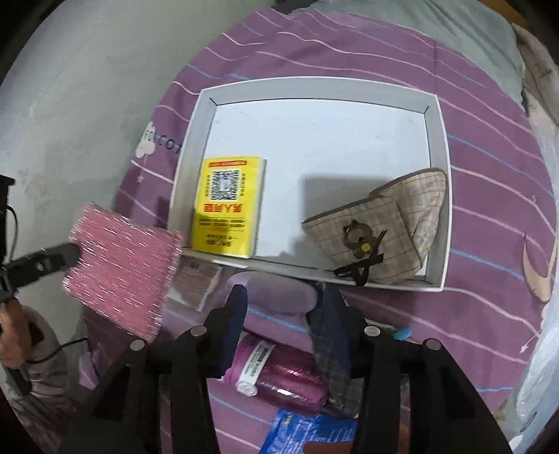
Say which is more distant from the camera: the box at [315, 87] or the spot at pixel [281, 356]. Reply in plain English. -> The box at [315, 87] lies farther out.
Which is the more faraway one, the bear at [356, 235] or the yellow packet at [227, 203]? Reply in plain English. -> The yellow packet lies farther out.
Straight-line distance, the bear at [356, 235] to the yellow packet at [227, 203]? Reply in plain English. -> ~0.125 m
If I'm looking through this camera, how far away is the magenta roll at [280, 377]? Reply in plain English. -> It's about 0.134 m away.
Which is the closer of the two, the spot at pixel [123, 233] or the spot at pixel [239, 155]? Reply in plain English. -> The spot at pixel [123, 233] is closer to the camera.
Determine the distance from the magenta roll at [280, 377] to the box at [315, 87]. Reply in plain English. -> 0.273 m or so.
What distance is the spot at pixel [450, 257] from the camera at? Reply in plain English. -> That's 0.158 m.
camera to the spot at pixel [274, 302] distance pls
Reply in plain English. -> Looks like 0.139 m.
